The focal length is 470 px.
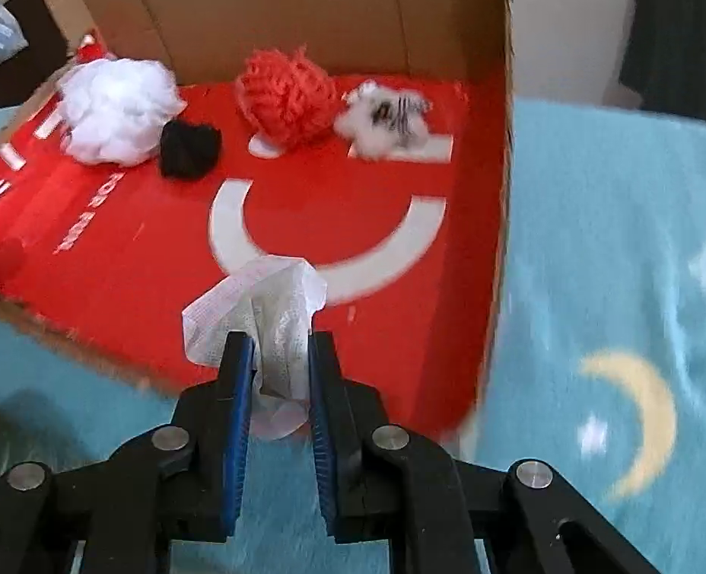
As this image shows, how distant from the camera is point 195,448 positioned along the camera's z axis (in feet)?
0.255

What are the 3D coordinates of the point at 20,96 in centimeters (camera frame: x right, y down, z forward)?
(-109.7, -61.8, 118.0)

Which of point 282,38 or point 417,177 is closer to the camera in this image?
point 417,177

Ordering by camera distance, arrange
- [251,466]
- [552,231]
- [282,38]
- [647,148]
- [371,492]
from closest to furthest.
1. [371,492]
2. [251,466]
3. [552,231]
4. [647,148]
5. [282,38]

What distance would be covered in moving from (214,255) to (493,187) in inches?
6.03

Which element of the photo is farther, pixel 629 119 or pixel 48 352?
pixel 629 119

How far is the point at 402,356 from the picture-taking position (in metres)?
0.205

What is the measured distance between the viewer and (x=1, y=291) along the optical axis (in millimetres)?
258

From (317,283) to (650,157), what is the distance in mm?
242

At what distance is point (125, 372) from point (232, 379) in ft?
0.338

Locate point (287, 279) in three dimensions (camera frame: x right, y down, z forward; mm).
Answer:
(-18, -2, 132)

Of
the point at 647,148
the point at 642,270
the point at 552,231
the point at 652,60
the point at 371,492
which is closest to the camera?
the point at 371,492

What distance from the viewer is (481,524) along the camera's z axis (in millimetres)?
73

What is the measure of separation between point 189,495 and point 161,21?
0.380m

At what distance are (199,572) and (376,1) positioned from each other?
33.9 centimetres

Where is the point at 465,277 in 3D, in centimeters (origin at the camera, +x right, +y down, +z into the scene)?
(5.3, -0.4, 21.5)

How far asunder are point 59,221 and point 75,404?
158 mm

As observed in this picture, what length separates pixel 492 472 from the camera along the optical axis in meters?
0.080

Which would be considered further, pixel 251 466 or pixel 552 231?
pixel 552 231

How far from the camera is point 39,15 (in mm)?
1147

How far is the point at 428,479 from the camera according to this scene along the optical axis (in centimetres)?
7.3

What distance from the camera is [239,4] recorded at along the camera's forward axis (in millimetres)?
296

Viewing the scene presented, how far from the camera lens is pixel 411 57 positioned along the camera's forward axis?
0.300 metres
